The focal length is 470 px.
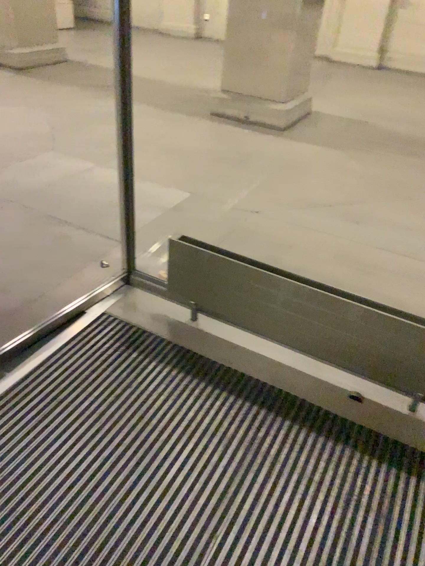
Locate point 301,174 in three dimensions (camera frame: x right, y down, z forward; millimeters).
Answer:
(721, -825, 3781)

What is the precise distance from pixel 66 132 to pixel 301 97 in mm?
2335

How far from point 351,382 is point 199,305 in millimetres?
739

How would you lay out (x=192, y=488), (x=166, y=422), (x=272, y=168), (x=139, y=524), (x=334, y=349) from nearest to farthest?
(x=139, y=524) → (x=192, y=488) → (x=166, y=422) → (x=334, y=349) → (x=272, y=168)

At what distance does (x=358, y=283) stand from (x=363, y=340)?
83 cm

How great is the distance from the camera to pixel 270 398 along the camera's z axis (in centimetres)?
182

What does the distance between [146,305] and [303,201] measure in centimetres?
164

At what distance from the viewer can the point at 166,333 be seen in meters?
2.08

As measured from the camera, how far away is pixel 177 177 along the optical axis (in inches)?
139

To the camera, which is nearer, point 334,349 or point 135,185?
point 334,349

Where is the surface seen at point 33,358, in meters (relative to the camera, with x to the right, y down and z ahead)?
(-0.72, 0.33, 1.89)

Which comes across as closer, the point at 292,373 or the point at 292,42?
the point at 292,373

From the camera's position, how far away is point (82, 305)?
2.18m

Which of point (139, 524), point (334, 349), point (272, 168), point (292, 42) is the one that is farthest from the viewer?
point (292, 42)

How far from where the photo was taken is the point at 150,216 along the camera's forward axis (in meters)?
2.99

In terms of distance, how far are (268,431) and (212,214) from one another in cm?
171

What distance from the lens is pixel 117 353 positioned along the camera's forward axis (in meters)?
1.96

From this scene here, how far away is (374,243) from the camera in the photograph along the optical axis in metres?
2.93

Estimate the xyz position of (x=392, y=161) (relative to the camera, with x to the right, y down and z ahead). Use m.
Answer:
(1.62, -1.04, 4.21)

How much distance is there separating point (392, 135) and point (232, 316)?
3.72 meters

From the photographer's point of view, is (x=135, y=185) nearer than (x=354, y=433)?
No

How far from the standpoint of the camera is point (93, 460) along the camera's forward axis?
1.54m

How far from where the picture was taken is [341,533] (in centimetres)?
140
